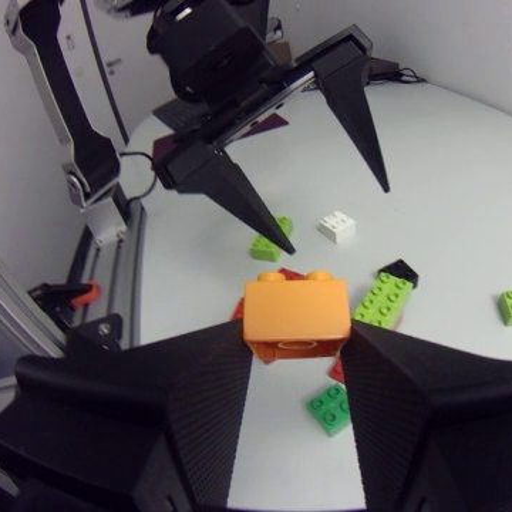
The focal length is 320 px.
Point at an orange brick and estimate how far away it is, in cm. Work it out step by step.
Location: (296, 309)
Edges: (242, 319), (348, 308)
Size in pixels = sqrt((348 - 242)**2 + (319 - 308)**2) = 107 px
Real size ~ 3.3 cm
Distance = focal length * real size / size in pixels = 320 * 3.3 / 107 = 9.9 cm
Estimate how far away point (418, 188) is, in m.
0.463
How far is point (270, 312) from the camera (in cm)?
9.8
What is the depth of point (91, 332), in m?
0.275
